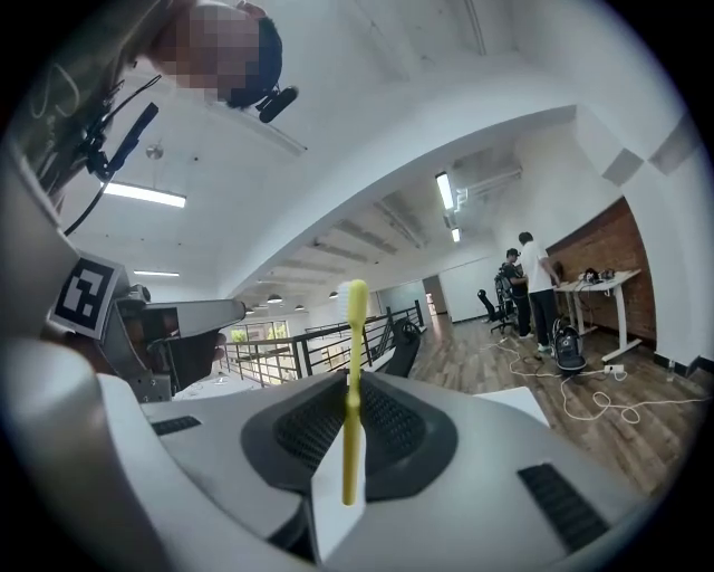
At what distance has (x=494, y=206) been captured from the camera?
317.9 cm

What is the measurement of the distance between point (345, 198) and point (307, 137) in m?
1.199

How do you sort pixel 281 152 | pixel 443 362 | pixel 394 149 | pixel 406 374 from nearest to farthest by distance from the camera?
pixel 406 374 < pixel 394 149 < pixel 281 152 < pixel 443 362

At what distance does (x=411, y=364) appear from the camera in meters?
0.876

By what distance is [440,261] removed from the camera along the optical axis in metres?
5.038

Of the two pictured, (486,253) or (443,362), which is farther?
(486,253)

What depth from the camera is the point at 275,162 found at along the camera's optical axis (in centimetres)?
187.3

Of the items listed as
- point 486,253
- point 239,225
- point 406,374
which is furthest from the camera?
point 486,253

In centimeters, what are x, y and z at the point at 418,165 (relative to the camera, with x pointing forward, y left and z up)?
(108.1, -48.0, 90.5)

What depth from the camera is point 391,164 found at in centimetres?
112.6

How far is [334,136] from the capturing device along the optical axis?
1.488 metres

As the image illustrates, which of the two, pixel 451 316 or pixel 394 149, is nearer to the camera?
pixel 394 149

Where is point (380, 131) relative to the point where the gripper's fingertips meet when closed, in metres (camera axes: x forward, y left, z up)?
(1.064, -0.228, 1.407)

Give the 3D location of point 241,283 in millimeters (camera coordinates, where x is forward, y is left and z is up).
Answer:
(2784, 2137, 25)

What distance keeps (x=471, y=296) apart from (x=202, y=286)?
8.333 m

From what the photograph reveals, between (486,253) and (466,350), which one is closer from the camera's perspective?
(466,350)

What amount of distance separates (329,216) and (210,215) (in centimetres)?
262.2

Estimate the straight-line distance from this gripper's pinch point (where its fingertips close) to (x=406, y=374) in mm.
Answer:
944

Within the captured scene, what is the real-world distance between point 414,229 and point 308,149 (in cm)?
376.5

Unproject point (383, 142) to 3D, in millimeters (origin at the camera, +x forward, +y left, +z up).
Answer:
(1162, -230, 1202)

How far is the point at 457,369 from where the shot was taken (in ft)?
6.640

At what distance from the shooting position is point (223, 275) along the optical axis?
3.557 metres

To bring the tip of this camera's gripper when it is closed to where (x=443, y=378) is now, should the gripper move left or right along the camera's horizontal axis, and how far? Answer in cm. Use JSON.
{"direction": "right", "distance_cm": 117.1}

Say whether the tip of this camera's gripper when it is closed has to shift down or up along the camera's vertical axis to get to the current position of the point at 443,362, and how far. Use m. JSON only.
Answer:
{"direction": "down", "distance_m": 1.234}

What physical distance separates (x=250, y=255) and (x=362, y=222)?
2.708m

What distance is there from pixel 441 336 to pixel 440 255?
8.435ft

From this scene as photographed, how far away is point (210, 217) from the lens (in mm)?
2425
